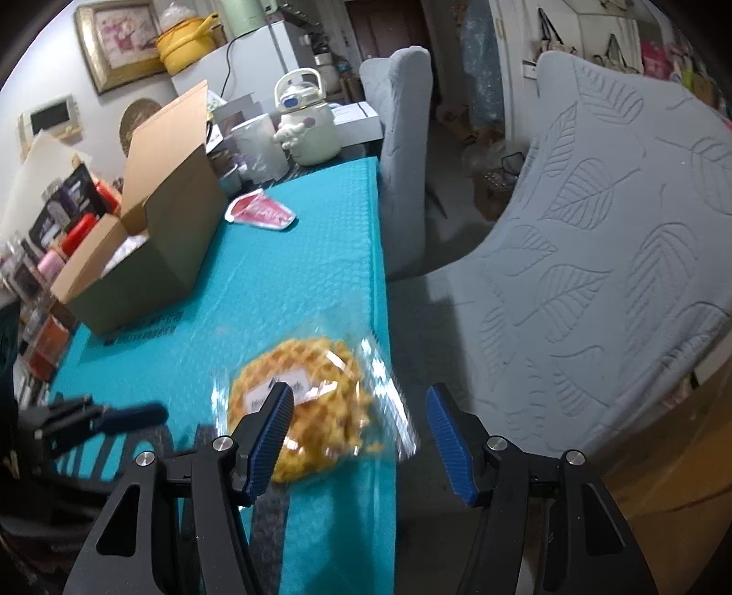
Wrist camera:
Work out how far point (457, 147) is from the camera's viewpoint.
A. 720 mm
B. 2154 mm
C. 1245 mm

B

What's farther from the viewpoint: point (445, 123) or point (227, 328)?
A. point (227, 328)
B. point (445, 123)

B

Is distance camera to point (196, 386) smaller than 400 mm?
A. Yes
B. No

A

